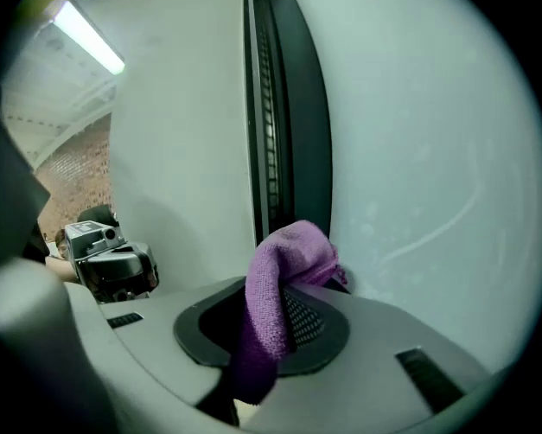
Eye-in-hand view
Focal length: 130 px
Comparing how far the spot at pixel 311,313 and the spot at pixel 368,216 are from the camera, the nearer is the spot at pixel 311,313.
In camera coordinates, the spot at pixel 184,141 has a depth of 0.20 m.
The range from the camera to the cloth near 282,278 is 0.10 m.
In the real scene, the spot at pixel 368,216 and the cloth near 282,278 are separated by 0.10 m, point to point.
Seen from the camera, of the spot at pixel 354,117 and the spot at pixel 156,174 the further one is the spot at pixel 156,174.
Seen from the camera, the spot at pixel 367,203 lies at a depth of 0.11 m.
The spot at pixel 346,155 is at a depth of 0.13 m.
